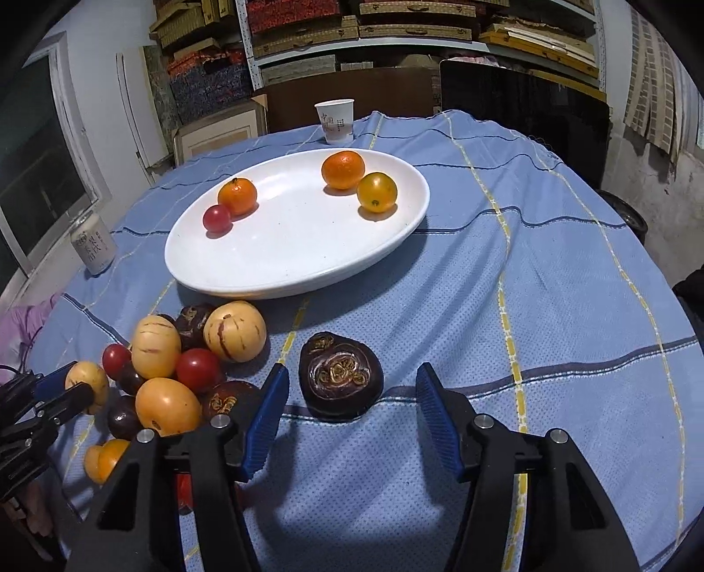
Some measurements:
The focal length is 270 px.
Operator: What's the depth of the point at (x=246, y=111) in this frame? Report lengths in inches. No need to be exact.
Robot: Close to 42 in.
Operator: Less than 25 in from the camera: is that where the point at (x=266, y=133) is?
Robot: No
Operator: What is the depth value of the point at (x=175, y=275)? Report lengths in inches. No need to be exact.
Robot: 7 in, roughly.
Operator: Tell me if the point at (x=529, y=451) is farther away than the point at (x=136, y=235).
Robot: No
